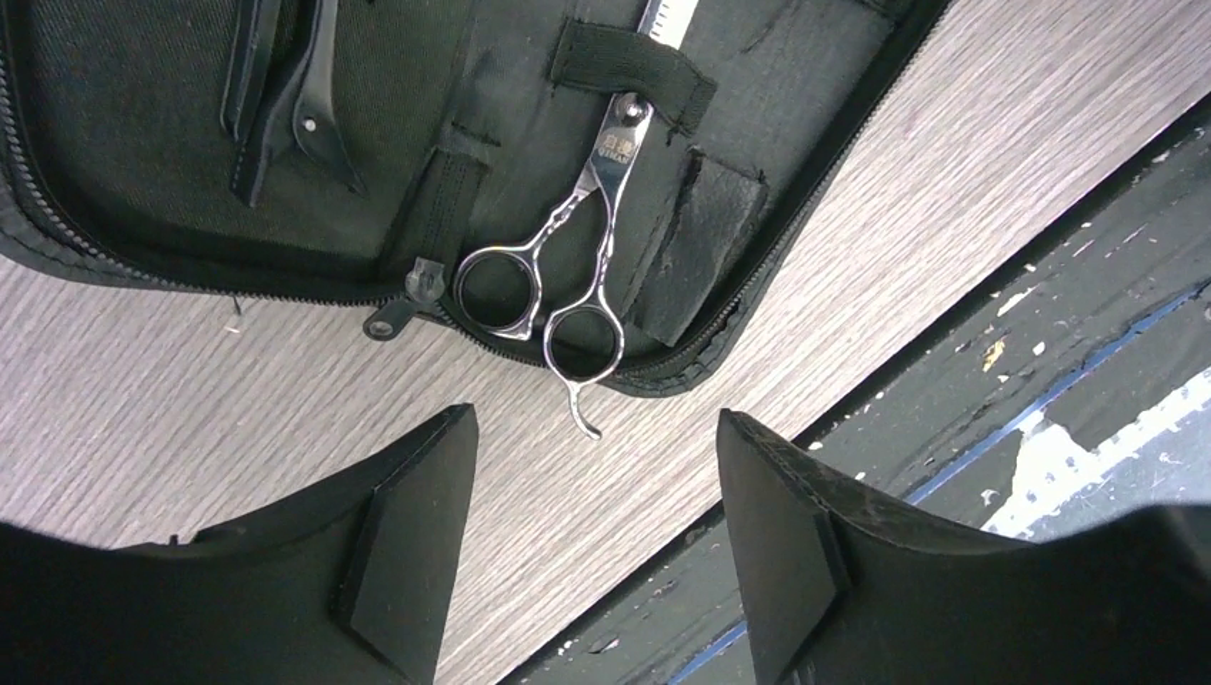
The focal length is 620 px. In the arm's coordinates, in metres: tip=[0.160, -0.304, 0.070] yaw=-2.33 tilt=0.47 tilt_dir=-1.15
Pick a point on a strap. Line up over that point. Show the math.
Strap: at (611, 60)
Spot straight below the gripper: (565, 340)
Offset right in the image ≈ 0.013 m
Offset up in the image ≈ 0.079 m
Image right, in the arm's axes = (cos(yaw), sin(yaw)) = (cos(-2.33), sin(-2.33)) = (-0.688, -0.725)
Image up, in the arm's axes = (-sin(yaw), cos(yaw)) = (0.725, -0.688)
Move = offset right × image right + offset up × image up = 0.013 × (-0.688, -0.725) + 0.079 × (0.725, -0.688) = (0.048, -0.064) m
Goal = tip + move = (0.160, -0.304) + (0.048, -0.064) = (0.208, -0.368) m
Distance to move = √(0.048² + (-0.064)²) = 0.080 m
Already lined up (within 0.02 m)? 0.080 ≥ 0.02, so no
